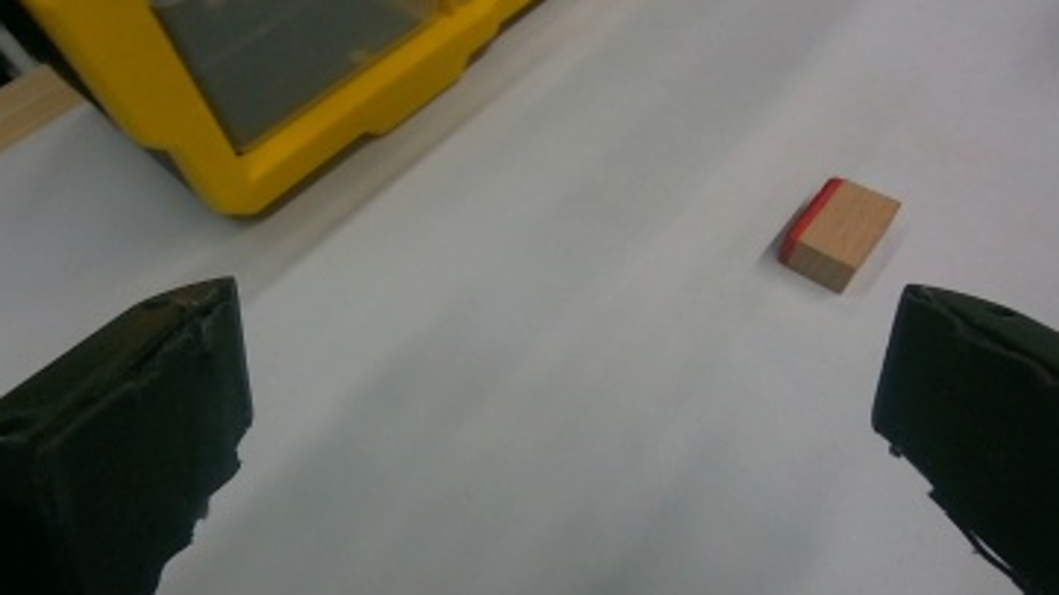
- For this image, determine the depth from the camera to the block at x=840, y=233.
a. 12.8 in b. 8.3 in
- b.
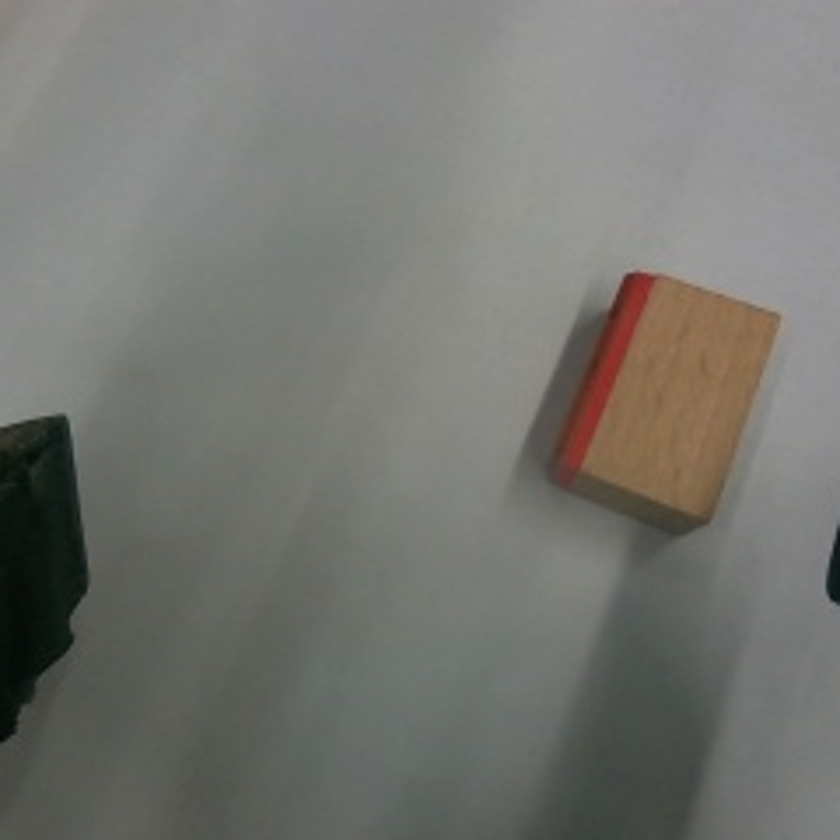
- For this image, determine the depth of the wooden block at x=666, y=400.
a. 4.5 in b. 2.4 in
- a.
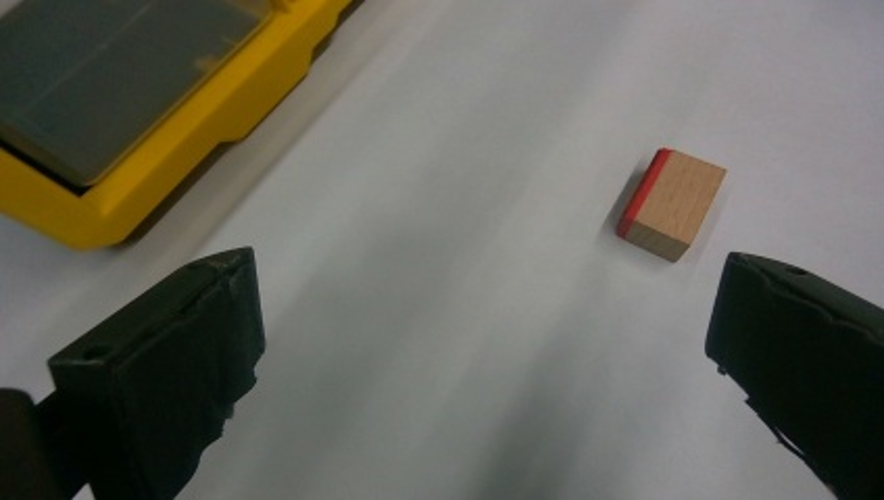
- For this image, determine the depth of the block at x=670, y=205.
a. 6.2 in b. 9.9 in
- a.
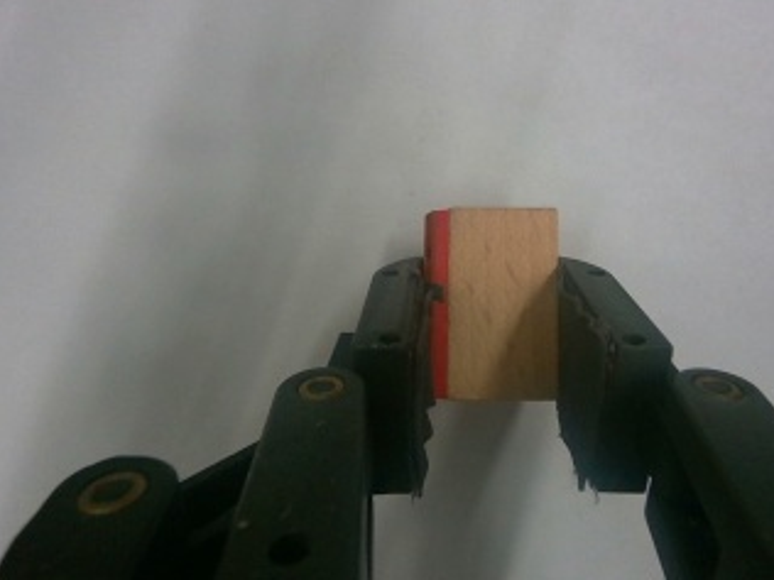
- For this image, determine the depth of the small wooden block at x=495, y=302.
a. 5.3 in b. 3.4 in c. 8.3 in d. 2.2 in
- b.
